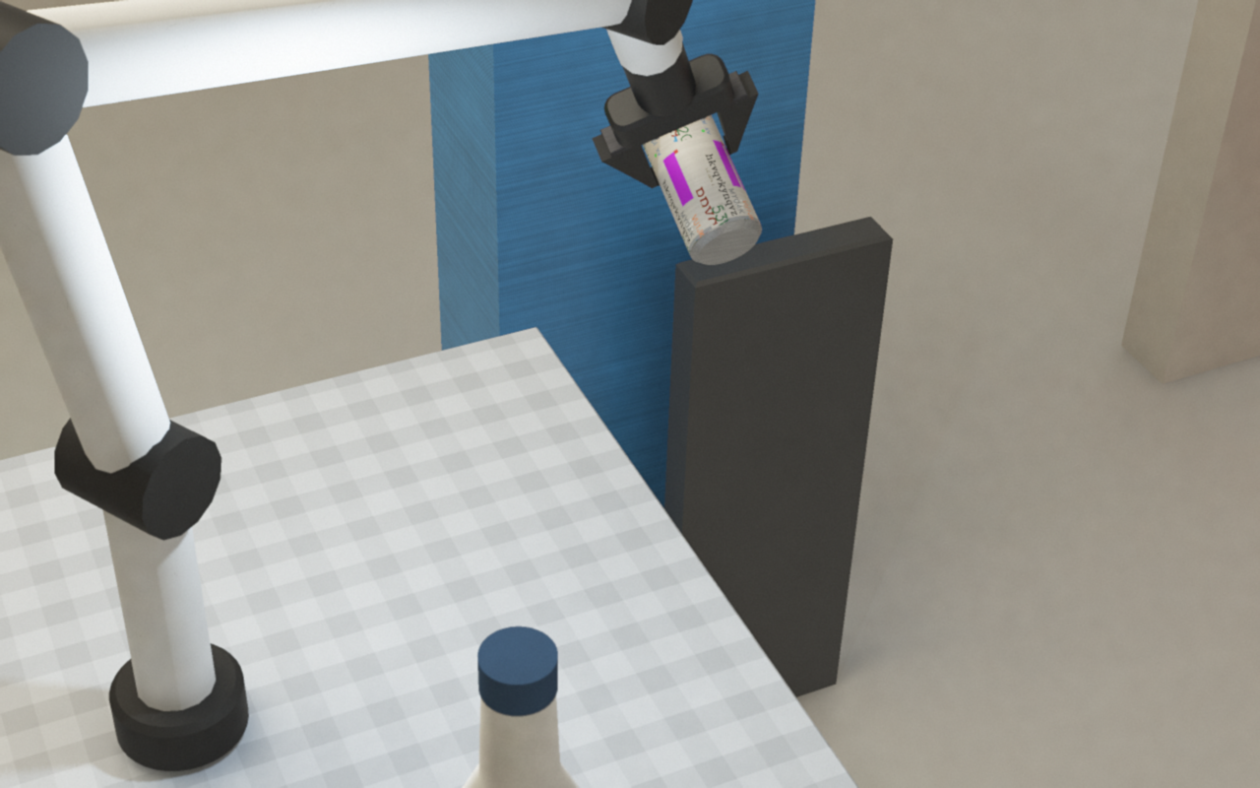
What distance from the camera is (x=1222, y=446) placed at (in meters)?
2.799

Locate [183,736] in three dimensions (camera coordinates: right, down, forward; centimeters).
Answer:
(-23.8, 18.2, 104.3)

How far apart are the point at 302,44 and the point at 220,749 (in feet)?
1.289

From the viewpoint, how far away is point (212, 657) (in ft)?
3.474

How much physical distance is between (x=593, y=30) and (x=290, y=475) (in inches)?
28.82

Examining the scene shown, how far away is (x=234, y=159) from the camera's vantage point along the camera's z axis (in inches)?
131.74

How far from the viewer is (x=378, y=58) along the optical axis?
3.185 feet

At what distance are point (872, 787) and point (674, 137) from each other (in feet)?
3.790

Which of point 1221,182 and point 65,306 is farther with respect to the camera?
point 1221,182

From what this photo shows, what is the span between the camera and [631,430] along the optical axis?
2.178 metres

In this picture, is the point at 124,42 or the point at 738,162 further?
the point at 738,162

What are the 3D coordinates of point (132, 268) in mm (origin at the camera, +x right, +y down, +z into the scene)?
(-785, -198, 3084)

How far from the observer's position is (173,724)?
41.10 inches

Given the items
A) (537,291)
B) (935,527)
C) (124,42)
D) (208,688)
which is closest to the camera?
(124,42)

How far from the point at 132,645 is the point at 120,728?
2.17 inches

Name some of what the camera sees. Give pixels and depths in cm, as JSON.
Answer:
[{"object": "can", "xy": [704, 192], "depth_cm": 134.2}]

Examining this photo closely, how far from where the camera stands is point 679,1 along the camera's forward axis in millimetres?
1152

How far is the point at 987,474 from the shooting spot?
2.739 metres
